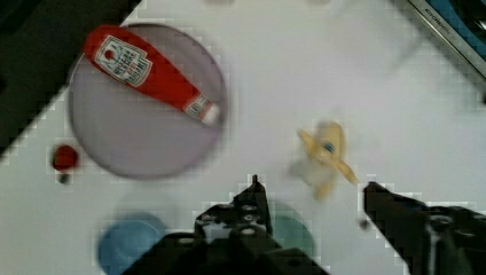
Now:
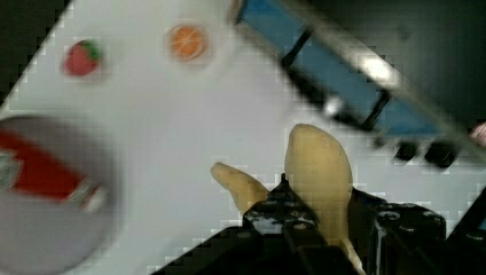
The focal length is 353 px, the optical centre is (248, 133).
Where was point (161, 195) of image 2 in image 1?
[20, 221]
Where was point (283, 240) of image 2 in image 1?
on the gripper
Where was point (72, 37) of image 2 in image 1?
out of view
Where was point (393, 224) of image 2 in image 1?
on the gripper
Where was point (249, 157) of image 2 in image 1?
[113, 196]
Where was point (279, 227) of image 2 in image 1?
on the gripper
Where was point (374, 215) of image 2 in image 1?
on the gripper
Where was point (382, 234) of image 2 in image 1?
on the gripper
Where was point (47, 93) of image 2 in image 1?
out of view
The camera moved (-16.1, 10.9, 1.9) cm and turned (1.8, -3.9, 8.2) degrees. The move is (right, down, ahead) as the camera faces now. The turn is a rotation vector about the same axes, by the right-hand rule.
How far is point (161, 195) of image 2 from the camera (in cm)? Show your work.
Same point in image 1: (20, 221)
Lens distortion: small
Corrected for the turn = (20, 221) rotated by (-1.8, 3.9, -8.2) degrees = (66, 258)
Disparity in x = 66 - 161 = -95 px
Pixels from centre = 66 - 248 = -182 px
Depth = (focal length * move right - pixels from centre * move ahead) / disparity = (353 * (-16.1) - (-182) * 1.9) / (-95) = (-5683.3 - (-345.8)) / (-95) = -5337.5 / (-95) = 56.2 cm
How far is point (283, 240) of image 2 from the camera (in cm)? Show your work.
Same point in image 1: it moves with the camera, so can't triangulate
Depth ≈ 10.6 cm
